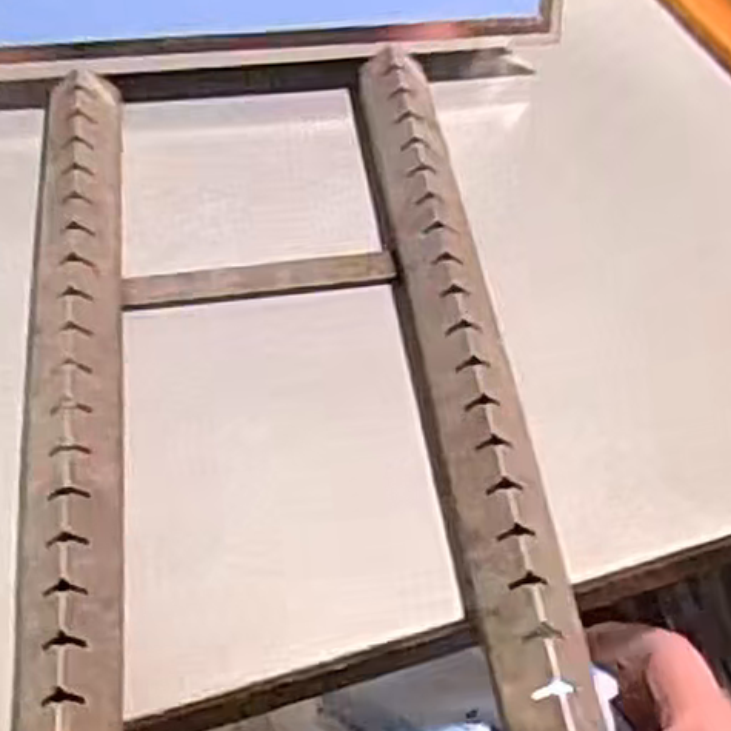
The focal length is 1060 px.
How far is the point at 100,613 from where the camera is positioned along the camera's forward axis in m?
0.338

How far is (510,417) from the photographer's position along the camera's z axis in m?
0.395

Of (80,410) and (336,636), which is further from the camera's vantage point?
(336,636)

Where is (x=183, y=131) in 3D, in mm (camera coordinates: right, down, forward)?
(-87, -111, 526)

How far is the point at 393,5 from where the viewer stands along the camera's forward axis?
0.528 m

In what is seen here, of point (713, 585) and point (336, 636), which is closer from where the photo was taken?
point (336, 636)

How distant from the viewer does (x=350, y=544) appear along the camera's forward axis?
49.2cm

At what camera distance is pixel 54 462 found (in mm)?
368

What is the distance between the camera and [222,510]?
0.490 meters

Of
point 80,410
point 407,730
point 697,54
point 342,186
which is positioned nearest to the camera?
point 80,410

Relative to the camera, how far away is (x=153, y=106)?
1.742 feet

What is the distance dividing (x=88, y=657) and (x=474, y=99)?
0.349m

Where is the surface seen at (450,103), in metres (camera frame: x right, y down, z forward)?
(0.043, -0.131, 0.549)

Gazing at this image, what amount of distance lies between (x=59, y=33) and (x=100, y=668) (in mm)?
309

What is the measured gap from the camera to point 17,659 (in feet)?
1.114

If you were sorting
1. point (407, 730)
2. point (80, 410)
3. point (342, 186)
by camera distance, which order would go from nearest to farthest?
1. point (80, 410)
2. point (407, 730)
3. point (342, 186)

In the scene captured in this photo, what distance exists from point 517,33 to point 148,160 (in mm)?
193

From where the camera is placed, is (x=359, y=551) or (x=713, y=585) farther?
(x=713, y=585)

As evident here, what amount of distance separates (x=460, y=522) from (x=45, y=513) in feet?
0.461

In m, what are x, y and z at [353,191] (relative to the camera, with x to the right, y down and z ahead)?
(-0.006, -0.081, 0.510)

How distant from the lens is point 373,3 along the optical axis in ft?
1.729
